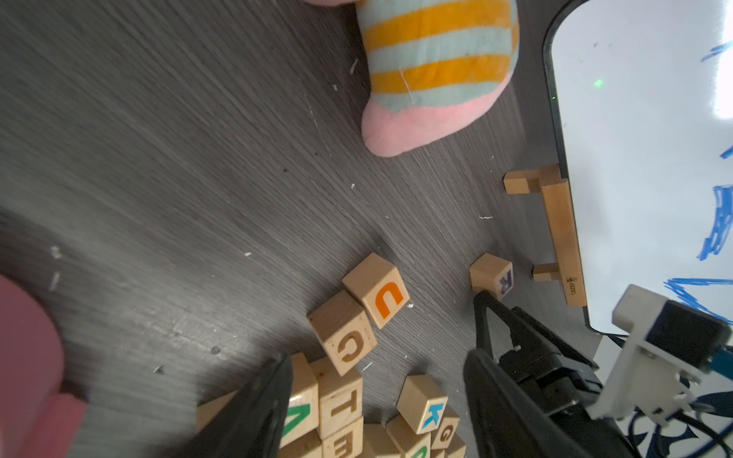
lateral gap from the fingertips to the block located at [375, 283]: 0.002 metres to the right
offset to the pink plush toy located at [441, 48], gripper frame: 0.028 metres to the right, 0.100 metres up, 0.061 metres forward
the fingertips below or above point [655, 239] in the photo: below
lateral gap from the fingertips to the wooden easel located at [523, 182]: 0.150 metres to the right
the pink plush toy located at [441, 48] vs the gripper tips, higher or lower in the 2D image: higher
